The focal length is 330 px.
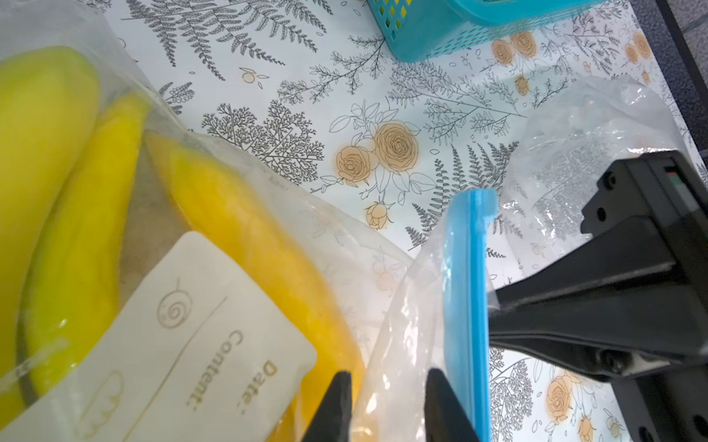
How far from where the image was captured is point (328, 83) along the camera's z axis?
0.818 feet

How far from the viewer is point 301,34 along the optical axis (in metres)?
0.25

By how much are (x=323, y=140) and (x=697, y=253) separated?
0.20 metres

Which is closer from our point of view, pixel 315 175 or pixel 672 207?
pixel 672 207

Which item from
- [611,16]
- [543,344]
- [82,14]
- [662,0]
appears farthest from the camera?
[662,0]

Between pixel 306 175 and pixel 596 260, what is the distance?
0.565 ft

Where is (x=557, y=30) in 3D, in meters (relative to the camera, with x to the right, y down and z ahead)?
(0.246, -0.215, 0.368)

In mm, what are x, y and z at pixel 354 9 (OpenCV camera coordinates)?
(1, -166, 269)

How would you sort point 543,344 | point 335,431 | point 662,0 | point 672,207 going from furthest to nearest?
point 662,0, point 543,344, point 672,207, point 335,431

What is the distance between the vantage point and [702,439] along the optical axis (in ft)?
0.37

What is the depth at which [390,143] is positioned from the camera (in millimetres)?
260

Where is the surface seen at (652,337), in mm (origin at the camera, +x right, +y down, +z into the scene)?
(97, 35, 102)

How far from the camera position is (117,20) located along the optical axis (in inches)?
8.14

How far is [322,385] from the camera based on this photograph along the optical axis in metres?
0.13

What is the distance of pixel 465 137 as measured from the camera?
288 millimetres

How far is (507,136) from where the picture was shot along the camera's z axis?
0.31m

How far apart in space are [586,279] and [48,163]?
0.20 meters

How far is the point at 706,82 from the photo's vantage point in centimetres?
46.1

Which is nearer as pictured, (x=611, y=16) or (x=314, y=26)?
(x=314, y=26)

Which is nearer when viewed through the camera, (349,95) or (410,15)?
(410,15)

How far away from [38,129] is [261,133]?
0.11 meters

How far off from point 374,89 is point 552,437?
298 mm

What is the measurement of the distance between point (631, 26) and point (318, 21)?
484mm
